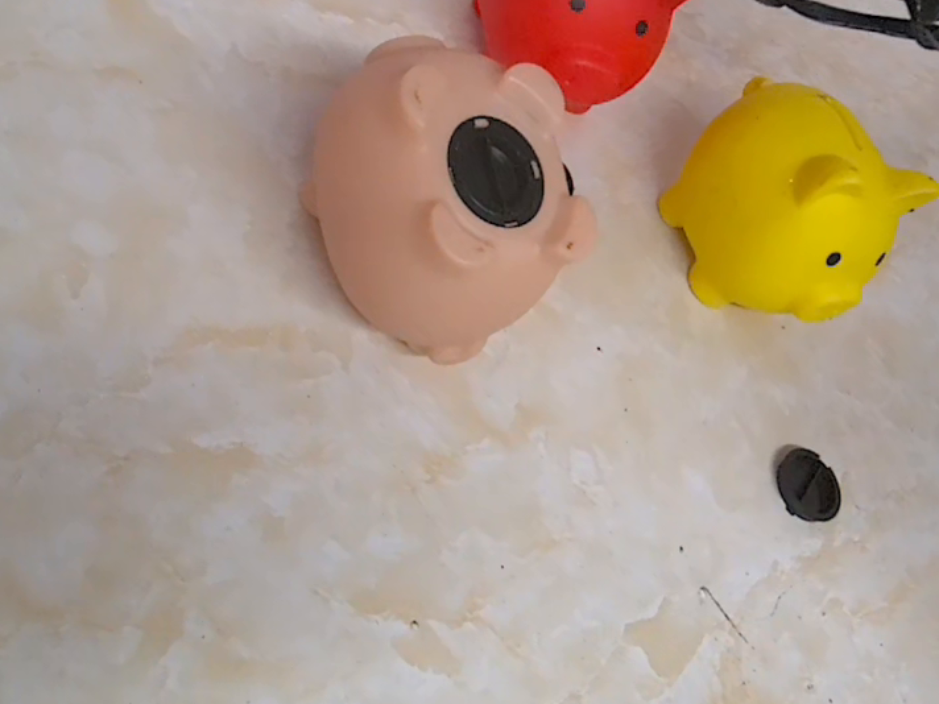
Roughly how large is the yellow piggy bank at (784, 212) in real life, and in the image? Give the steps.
Physical size ≈ 10.9 cm
Endpoints: (697, 144), (870, 279)
Size in pixels = √((870 − 697)² + (279 − 144)²) = 219 px
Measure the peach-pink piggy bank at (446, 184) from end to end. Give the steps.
Physical size ≈ 11.3 cm
Endpoints: (341, 287), (553, 81)
Size in pixels = √((553 − 341)² + (287 − 81)²) = 296 px
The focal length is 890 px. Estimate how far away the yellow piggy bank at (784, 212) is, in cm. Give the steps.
Distance from the camera = focal length × physical size ÷ size in pixels = 890 × 10.9 ÷ 219 = 44.3 cm
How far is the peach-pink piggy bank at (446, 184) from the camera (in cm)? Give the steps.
Distance from the camera = focal length × physical size ÷ size in pixels = 890 × 11.3 ÷ 296 = 34.0 cm
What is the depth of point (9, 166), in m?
0.36
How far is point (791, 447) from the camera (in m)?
0.47
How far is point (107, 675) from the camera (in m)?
0.30
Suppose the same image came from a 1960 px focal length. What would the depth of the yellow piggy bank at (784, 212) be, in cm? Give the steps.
Distance from the camera = focal length × physical size ÷ size in pixels = 1960 × 10.9 ÷ 219 = 97.6 cm
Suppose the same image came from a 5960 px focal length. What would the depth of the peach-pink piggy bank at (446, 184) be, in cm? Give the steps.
Distance from the camera = focal length × physical size ÷ size in pixels = 5960 × 11.3 ÷ 296 = 227.5 cm
